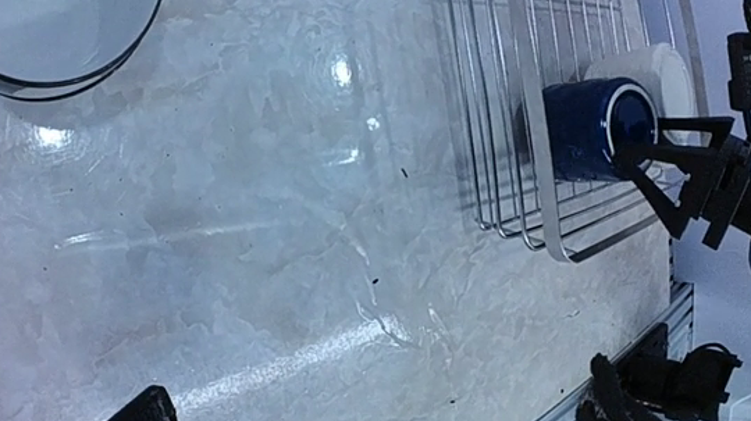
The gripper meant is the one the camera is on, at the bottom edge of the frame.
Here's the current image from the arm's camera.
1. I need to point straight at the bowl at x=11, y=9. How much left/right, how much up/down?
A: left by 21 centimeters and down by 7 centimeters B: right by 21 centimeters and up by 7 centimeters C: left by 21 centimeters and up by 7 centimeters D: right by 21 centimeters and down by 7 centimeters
C
